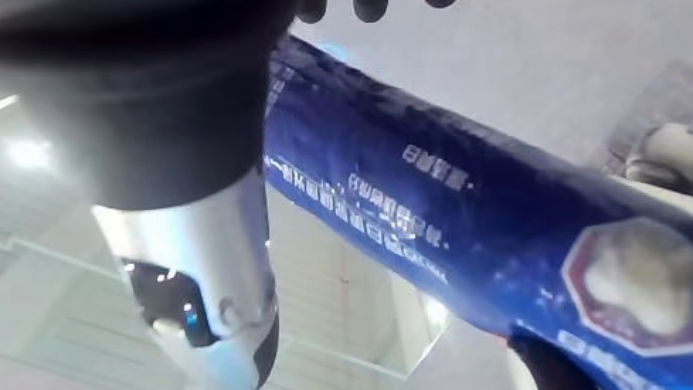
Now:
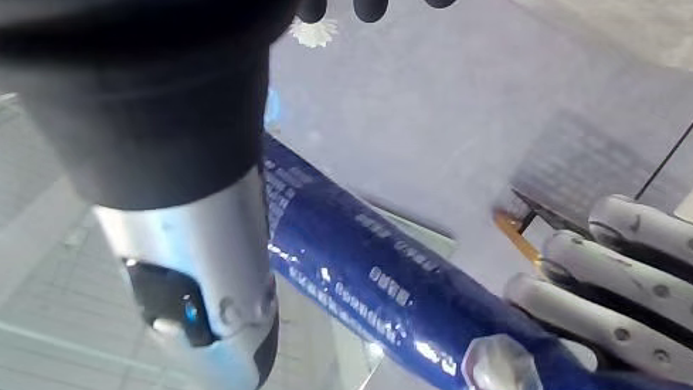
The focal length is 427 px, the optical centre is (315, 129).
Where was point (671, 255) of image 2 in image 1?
out of view
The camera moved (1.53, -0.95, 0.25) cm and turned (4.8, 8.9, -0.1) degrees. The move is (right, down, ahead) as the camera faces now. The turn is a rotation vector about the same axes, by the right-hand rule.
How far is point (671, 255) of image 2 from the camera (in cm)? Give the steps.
Match in image 1: out of view, so can't triangulate
Depth ≈ 12.4 cm
